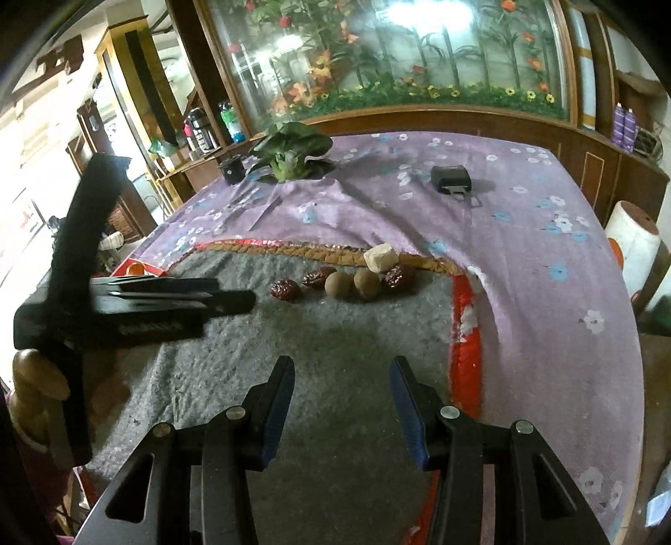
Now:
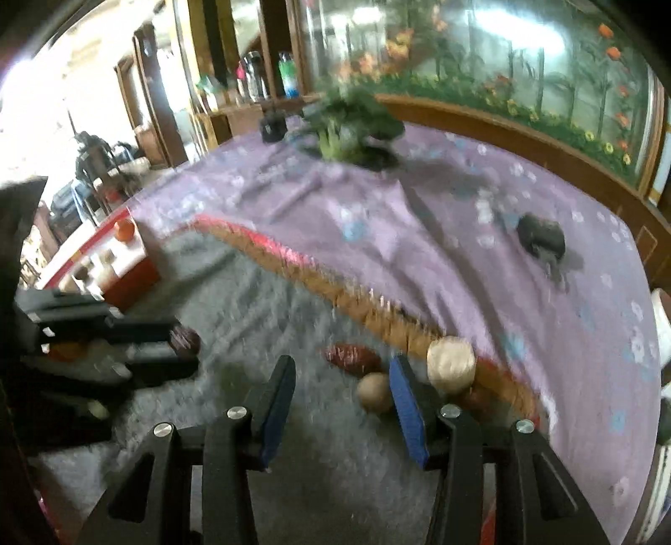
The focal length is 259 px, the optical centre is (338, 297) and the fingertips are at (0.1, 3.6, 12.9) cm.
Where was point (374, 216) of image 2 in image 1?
[320, 204]
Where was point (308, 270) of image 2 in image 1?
[284, 247]
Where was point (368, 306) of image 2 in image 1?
[325, 252]
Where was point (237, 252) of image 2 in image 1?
[233, 253]
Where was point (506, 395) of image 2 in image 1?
[427, 266]
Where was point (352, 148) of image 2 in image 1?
[296, 167]
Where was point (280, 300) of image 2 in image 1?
[269, 267]
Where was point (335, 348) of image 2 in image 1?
[308, 276]
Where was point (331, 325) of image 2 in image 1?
[304, 268]
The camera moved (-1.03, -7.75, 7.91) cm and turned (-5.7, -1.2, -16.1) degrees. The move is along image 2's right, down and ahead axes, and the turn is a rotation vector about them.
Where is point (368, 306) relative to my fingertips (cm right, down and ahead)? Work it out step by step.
Match in image 1: (325, 252)
Lens distortion: small
With the camera's turn undone = (325, 252) rotated by (5.7, 1.2, 16.1) degrees = (347, 224)
Parallax in y = 224 - 306 = -82 px
Pixels from centre = 224 - 297 = -73 px
Depth = (focal length · move down - pixels from centre · move ahead) / parallax = (259 · (-7.75) - (-73) · 7.91) / (-82) = (-2007.25 - (-577.43)) / (-82) = -1429.82 / (-82) = 17.4 cm
Right of the camera = (x - centre x) · depth / focal length = (368 - 338) · 17.4 / 259 = 2.0 cm
Down from the camera = (y - centre y) · depth / focal length = (306 - 297) · 17.4 / 259 = 0.6 cm
Offset = (right, down, depth) - fingertips = (2.0, 0.6, 17.4) - (0.1, 3.6, 12.9) = (1.9, -3.0, 4.5) cm
Between the fingers? no
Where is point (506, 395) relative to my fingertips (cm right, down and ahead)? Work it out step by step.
Match in image 1: (427, 266)
Lens distortion: too large to triangulate
Depth by eye ≈ 11.5 cm
Right of the camera ≈ 9.4 cm
Down from the camera ≈ 5.5 cm
Offset = (right, down, depth) - fingertips = (9.4, 5.5, 11.5) - (0.1, 3.6, 12.9) = (9.3, 1.9, -1.4) cm
Between the fingers? no
